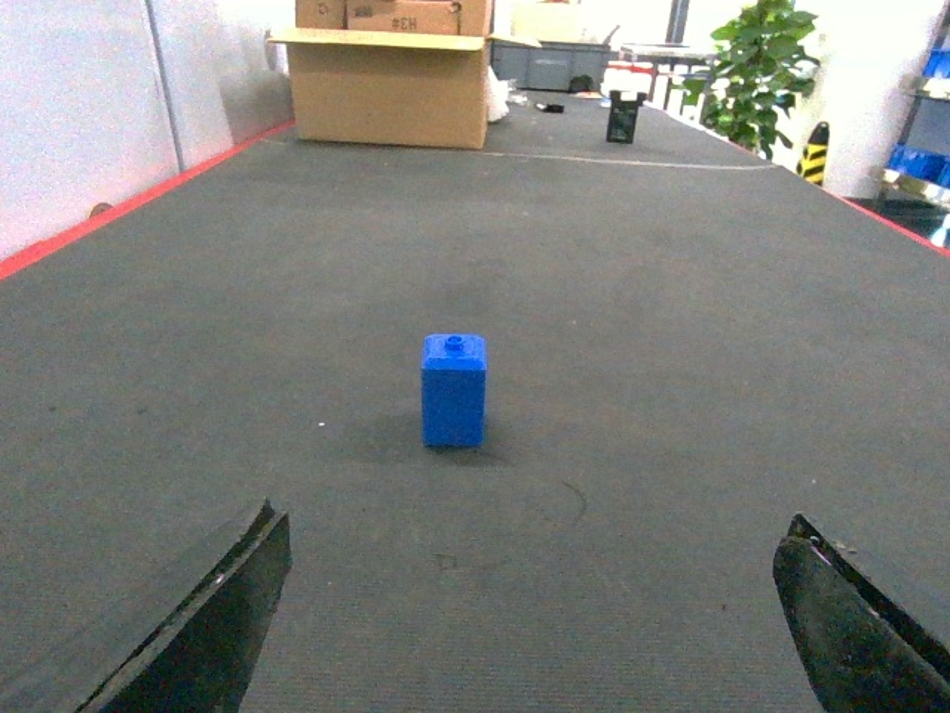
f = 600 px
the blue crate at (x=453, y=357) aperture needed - 4.4 cm
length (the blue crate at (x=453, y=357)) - 8.3 cm
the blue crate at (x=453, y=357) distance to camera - 42.2 cm
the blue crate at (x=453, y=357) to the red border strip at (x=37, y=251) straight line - 67.6 cm
